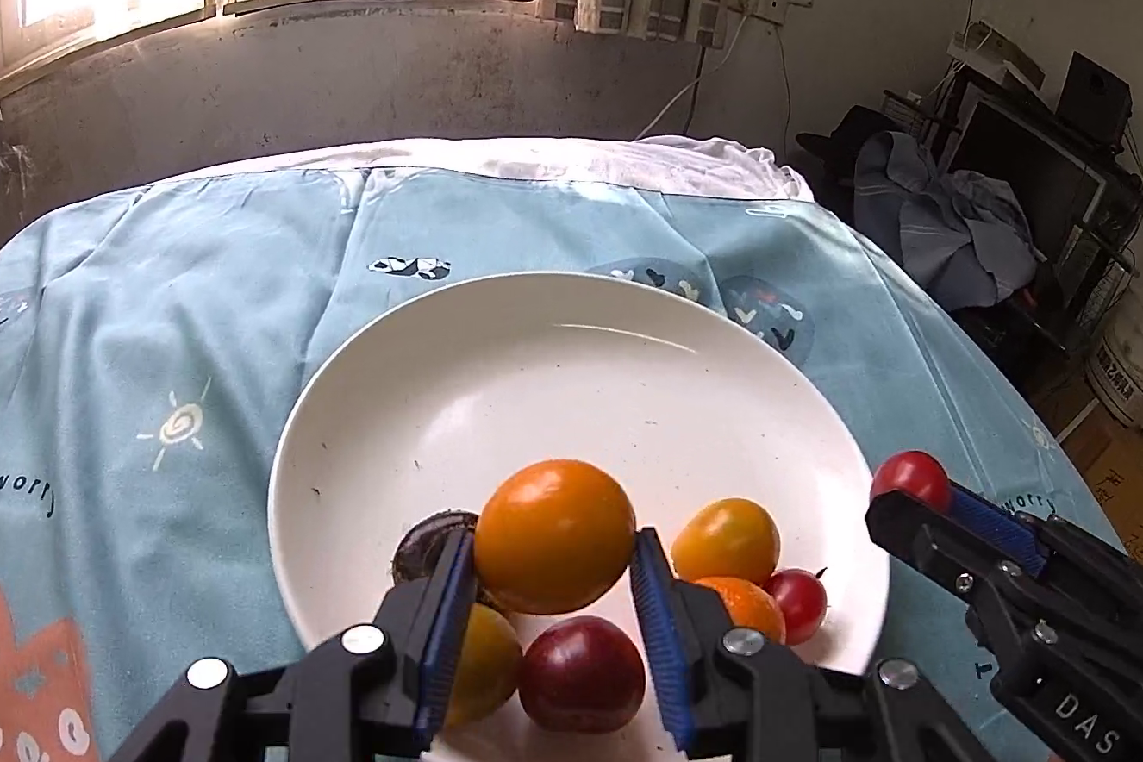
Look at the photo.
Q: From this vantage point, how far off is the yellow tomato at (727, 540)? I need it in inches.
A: 7.0 in
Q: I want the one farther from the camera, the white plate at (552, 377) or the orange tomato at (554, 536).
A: the white plate
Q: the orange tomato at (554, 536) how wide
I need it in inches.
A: 1.4 in
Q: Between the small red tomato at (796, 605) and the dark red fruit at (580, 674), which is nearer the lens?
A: the dark red fruit
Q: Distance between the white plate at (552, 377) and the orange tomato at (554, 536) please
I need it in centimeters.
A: 16.2 cm
